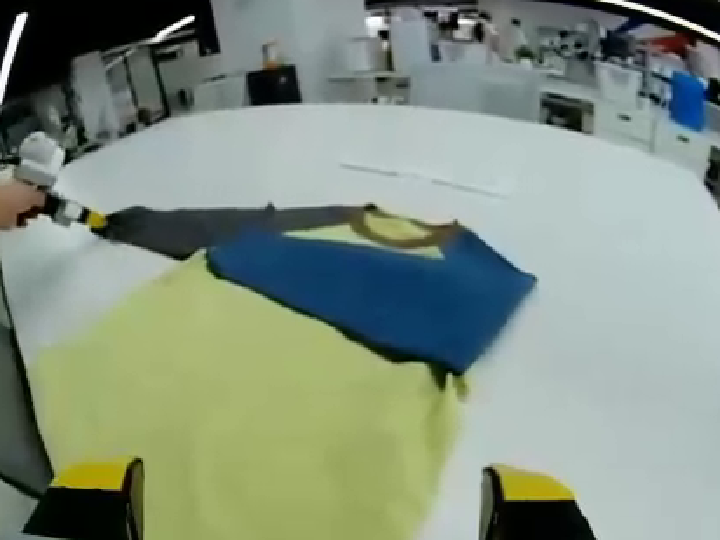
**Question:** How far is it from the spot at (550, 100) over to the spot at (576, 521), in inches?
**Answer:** The vector from the spot at (550, 100) to the spot at (576, 521) has a length of 164.1 inches.

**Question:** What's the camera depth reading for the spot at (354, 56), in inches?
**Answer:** The distance from the camera to the spot at (354, 56) is 98.5 inches.

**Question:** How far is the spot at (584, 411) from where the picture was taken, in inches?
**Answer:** In this image, the depth of the spot at (584, 411) is roughly 8.1 inches.

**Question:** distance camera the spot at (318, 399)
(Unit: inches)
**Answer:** In camera coordinates, the spot at (318, 399) has a depth of 9.3 inches.

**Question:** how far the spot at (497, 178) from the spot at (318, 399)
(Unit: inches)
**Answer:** Taking depth into account, the spot at (497, 178) and the spot at (318, 399) are 18.1 inches apart.

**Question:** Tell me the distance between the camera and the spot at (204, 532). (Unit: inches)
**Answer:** The camera sees the spot at (204, 532) at a depth of 6.1 inches.

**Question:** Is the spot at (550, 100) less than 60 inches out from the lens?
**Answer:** nope

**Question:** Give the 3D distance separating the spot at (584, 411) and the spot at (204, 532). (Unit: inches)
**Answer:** The spot at (584, 411) and the spot at (204, 532) sit about 9.9 inches from each other.

